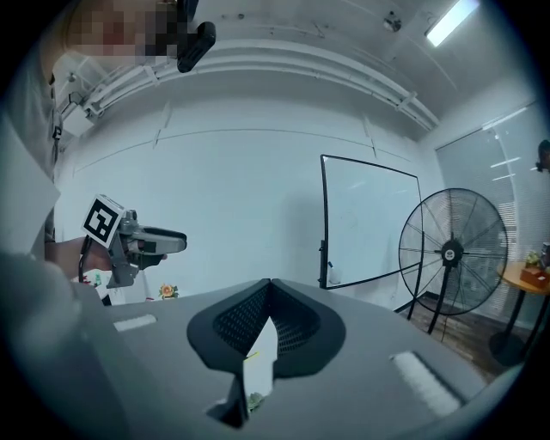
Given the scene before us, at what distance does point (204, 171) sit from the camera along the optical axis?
103.3 cm

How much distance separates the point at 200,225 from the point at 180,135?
989 millimetres

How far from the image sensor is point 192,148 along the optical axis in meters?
1.040

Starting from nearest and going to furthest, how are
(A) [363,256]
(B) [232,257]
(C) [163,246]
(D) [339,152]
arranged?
(C) [163,246] < (A) [363,256] < (B) [232,257] < (D) [339,152]

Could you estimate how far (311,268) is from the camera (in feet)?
3.392

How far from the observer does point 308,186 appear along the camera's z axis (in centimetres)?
109.4

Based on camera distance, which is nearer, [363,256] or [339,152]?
[363,256]

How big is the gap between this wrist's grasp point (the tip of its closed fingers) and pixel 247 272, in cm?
99.0

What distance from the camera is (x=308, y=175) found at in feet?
3.622

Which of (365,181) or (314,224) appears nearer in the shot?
(365,181)

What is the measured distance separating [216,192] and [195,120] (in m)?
0.897

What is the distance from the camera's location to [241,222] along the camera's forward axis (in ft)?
3.366

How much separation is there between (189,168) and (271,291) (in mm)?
1311

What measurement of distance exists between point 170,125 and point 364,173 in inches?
78.27

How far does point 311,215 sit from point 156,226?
4.612ft

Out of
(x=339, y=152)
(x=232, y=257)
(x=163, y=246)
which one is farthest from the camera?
(x=339, y=152)

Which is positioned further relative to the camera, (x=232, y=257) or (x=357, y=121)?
(x=357, y=121)

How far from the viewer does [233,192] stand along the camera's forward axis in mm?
1039

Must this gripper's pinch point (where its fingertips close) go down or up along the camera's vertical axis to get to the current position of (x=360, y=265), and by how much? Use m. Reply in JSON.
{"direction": "down", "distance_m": 0.274}

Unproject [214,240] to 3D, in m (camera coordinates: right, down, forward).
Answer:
(-0.486, 0.180, 0.996)

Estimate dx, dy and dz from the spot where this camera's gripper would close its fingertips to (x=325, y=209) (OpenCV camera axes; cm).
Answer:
(32.4, -10.8, 66.5)

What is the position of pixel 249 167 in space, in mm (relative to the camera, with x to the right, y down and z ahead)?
(-210, -440, 1067)

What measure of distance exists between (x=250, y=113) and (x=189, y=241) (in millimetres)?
1376

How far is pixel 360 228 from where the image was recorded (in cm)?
78.3

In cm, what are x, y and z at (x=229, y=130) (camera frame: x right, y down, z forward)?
(-43.7, -85.5, 108.4)

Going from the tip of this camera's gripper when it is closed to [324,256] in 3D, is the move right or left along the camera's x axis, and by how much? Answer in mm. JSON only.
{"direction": "right", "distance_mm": 313}

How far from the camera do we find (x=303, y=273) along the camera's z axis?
1026mm
